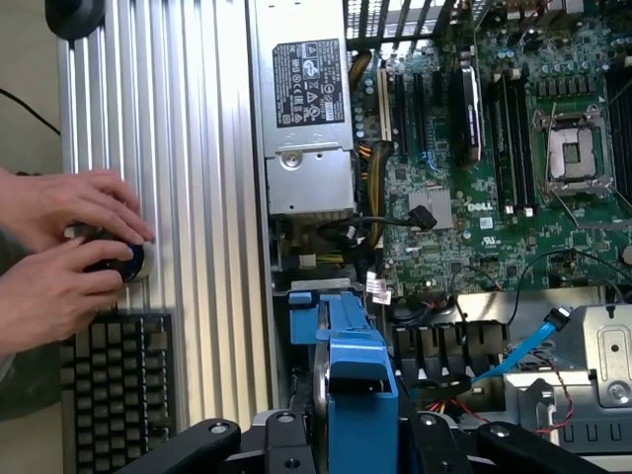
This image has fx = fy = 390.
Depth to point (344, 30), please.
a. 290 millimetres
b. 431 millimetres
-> a.
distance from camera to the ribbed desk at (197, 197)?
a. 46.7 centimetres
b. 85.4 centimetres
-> a.
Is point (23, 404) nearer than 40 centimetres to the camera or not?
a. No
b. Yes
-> a.
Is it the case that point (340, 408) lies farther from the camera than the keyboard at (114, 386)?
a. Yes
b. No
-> b.
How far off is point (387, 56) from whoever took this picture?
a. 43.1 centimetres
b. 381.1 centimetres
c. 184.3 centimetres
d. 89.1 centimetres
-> a.
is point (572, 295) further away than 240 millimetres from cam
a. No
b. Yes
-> b.
